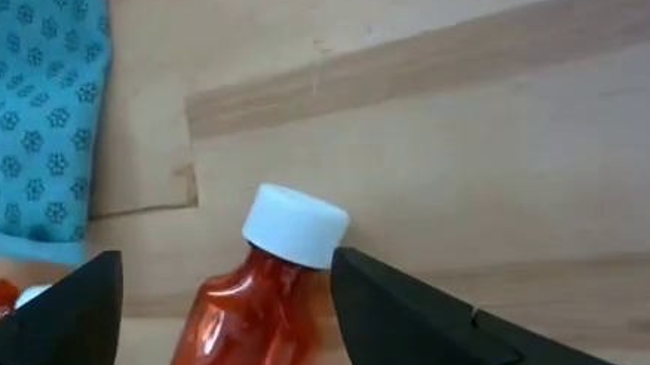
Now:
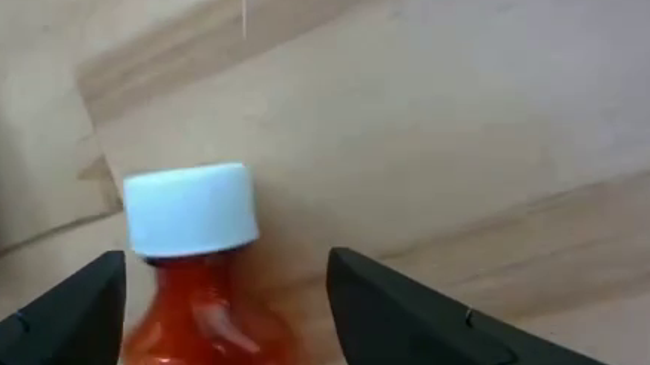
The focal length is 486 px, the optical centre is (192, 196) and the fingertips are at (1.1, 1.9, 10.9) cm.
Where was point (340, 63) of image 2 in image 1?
[377, 135]
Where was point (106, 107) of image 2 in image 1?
[201, 129]
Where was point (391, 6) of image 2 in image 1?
[420, 103]
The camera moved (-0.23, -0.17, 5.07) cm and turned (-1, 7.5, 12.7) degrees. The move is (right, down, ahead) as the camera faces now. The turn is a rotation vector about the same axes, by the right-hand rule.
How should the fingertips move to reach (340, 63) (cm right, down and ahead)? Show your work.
In image 1: (377, 135)
Lens distortion: small
Without the rotation = (377, 135) rotated by (1, -7.5, -12.7) degrees = (290, 98)
Disparity in x = 290 − 340 = -50 px
Pixels from centre = 290 − 192 = 98 px
Depth = (focal length × move right − pixels from centre × move ahead) / disparity = (486 × (-0.23) − 98 × 5.07) / (-50) = (-111.78 − 496.86) / (-50) = -608.64 / (-50) = 12.2 cm
Right of the camera = (x − centre x) × depth / focal length = (340 − 192) × 12.2 / 486 = 3.7 cm
Down from the camera = (y − centre y) × depth / focal length = (63 − 196) × 12.2 / 486 = -3.3 cm
From the fingertips = (right, down, depth) − fingertips = (3.7, -3.3, 12.2) − (1.1, 1.9, 10.9) = (2.6, -5.2, 1.3) cm
Is that point where the fingertips would close? no
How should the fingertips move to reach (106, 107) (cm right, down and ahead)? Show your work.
In image 1: (201, 129)
Lens distortion: small
Without the rotation = (201, 129) rotated by (1, -7.5, -12.7) degrees = (121, 127)
Disparity in y = 127 − 107 = 20 px
Pixels from centre = 127 − 196 = -69 px
Depth = (focal length × move down − pixels from centre × move ahead) / disparity = (486 × (-0.17) − (-69) × 5.07) / 20 = (-82.62 − (-349.83)) / 20 = 267.21 / 20 = 13.4 cm
Right of the camera = (x − centre x) × depth / focal length = (106 − 192) × 13.4 / 486 = -2.4 cm
Down from the camera = (y − centre y) × depth / focal length = (107 − 196) × 13.4 / 486 = -2.5 cm
From the fingertips = (right, down, depth) − fingertips = (-2.4, -2.5, 13.4) − (1.1, 1.9, 10.9) = (-3.5, -4.4, 2.5) cm
Is that point where the fingertips would close? no
